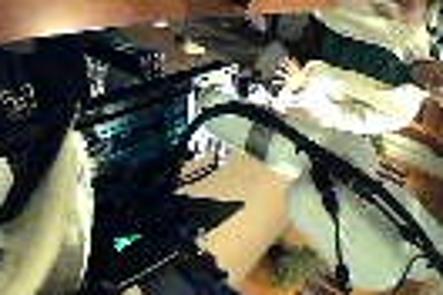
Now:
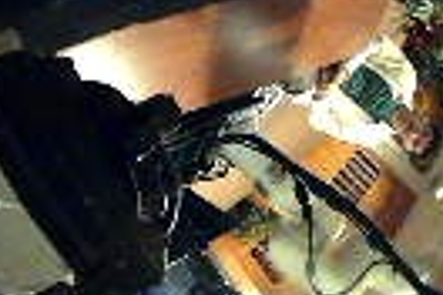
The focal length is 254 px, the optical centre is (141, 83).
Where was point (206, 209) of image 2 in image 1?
[200, 205]
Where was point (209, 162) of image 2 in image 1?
[192, 149]
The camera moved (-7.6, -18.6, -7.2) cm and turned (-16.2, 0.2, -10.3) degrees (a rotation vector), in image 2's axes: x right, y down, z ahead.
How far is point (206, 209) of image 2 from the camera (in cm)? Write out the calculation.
In image 1: (200, 205)
Lens distortion: too large to triangulate
Estimated depth: about 54.8 cm
